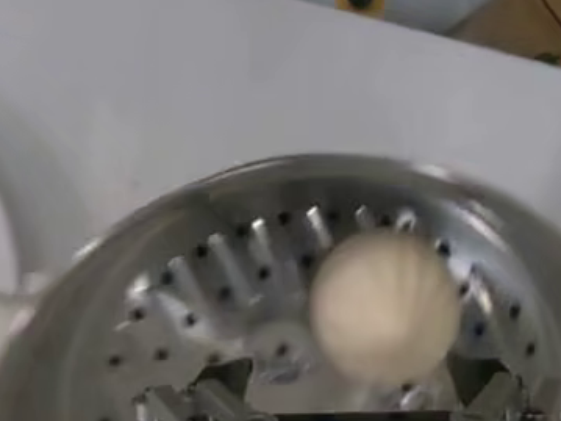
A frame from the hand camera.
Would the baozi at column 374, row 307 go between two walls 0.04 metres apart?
No
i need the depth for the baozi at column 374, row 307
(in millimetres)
I'd estimate 233 millimetres.
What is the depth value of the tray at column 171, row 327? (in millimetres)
Around 270 millimetres.
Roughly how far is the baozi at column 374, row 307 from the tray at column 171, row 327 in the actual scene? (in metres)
Straight line: 0.111 metres.
